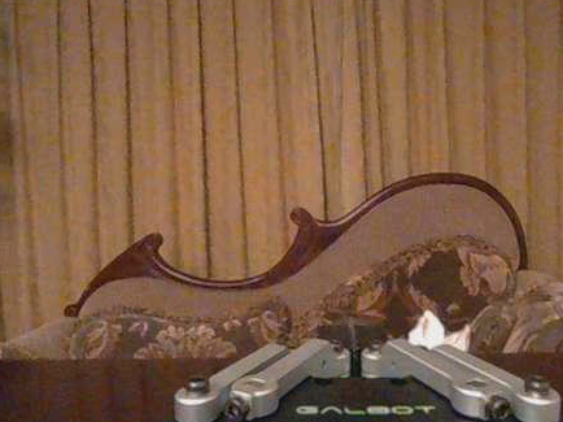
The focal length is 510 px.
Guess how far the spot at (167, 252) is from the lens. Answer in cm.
About 249.8 cm.
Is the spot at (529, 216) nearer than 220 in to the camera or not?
Yes
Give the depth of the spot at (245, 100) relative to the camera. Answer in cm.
241.4 cm.
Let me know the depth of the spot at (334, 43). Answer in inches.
92.7 in from the camera.
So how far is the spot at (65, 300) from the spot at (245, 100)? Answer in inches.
They're about 51.9 in apart.
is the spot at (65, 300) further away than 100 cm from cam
Yes
